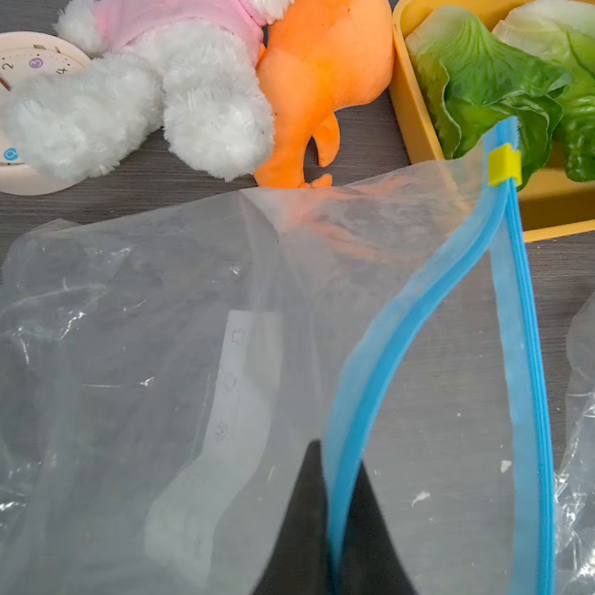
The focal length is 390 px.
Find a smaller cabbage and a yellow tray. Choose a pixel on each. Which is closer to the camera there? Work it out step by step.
Smaller cabbage: at (485, 83), depth: about 28.4 cm
Yellow tray: at (565, 208), depth: about 38.5 cm
Comparison: 28.4 < 38.5
Closer to the camera: smaller cabbage
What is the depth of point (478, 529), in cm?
28.6
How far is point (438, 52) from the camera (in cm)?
30.9
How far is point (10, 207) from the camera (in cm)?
30.2
